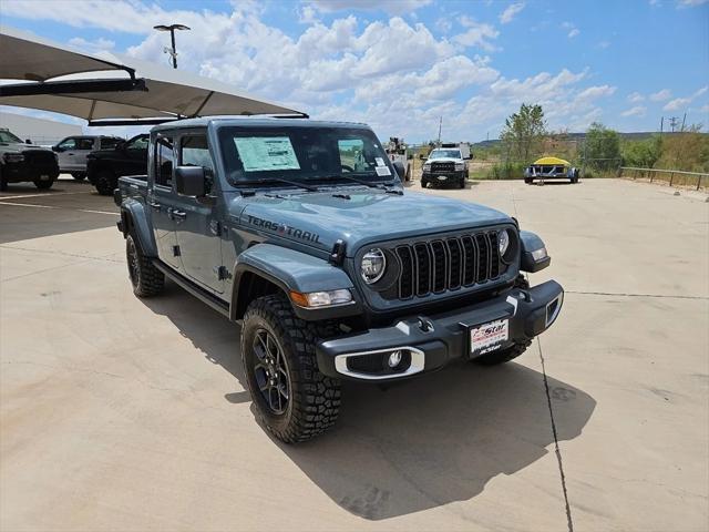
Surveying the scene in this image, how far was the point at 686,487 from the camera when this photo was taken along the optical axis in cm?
258

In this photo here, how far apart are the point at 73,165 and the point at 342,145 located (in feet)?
59.8

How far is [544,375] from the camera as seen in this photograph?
148 inches

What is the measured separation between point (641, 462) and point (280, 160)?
2.94 metres

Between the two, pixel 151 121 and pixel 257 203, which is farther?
pixel 151 121

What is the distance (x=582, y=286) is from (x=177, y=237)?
15.0ft

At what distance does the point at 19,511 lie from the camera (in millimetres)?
2395

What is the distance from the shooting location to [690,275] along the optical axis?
654 cm

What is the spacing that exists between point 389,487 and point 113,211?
1210 cm

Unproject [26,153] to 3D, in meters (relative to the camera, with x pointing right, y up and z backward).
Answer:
(-9.95, 3.41, -15.48)

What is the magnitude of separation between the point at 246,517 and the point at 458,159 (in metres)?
20.6

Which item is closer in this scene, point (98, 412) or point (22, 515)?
point (22, 515)

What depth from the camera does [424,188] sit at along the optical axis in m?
21.5

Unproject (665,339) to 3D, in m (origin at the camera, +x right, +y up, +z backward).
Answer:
(2.71, -0.64, -4.45)

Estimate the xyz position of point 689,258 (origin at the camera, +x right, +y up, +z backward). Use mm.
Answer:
(4895, 105, -7461)

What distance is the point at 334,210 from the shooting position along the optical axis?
10.2 feet

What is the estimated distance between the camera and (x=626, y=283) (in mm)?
6164

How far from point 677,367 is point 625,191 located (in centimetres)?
1732

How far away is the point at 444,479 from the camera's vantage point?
8.57ft

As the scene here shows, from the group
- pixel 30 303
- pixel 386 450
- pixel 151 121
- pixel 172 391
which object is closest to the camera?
pixel 386 450

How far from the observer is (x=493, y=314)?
110 inches

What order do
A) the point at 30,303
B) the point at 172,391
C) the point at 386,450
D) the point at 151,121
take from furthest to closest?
the point at 151,121
the point at 30,303
the point at 172,391
the point at 386,450

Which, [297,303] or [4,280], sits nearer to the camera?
[297,303]
